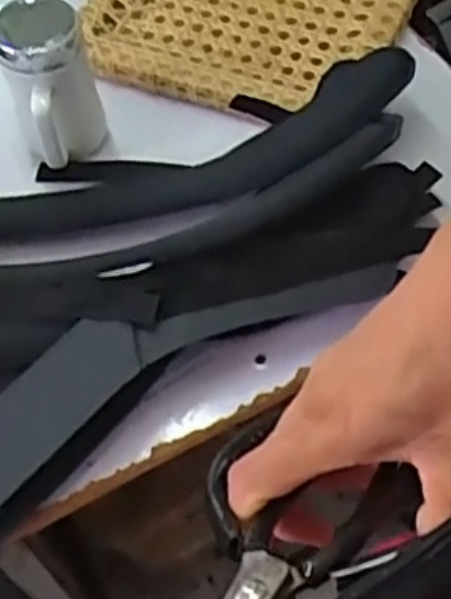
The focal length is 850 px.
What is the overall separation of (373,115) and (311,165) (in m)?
0.075

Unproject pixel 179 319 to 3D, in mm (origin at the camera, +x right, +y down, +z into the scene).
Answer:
(-34, 15, 636)

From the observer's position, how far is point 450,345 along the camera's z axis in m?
0.312

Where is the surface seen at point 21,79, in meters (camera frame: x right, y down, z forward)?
(-0.168, -0.182, 0.710)

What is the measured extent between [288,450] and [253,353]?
0.352 meters

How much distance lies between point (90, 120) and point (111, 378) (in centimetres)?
27.3

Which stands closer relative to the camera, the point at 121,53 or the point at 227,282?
the point at 227,282

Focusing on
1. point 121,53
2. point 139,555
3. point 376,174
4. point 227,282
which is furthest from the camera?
point 139,555

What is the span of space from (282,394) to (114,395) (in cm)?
13.3

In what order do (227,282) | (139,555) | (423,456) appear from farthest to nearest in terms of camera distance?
(139,555), (227,282), (423,456)

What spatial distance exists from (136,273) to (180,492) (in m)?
0.516

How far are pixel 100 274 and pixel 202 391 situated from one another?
123 millimetres

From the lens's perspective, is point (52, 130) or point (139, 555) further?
point (139, 555)

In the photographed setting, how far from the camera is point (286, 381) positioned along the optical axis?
2.191ft

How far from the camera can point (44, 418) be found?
2.039 ft

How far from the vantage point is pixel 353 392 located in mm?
320

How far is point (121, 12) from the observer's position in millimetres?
877

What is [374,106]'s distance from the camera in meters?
0.733

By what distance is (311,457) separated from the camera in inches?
12.73

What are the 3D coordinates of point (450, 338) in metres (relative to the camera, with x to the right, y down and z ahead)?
(0.084, 0.014, 0.312)

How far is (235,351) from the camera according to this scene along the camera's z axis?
2.223 feet

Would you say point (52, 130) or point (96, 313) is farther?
point (52, 130)

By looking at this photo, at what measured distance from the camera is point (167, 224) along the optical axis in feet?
2.359
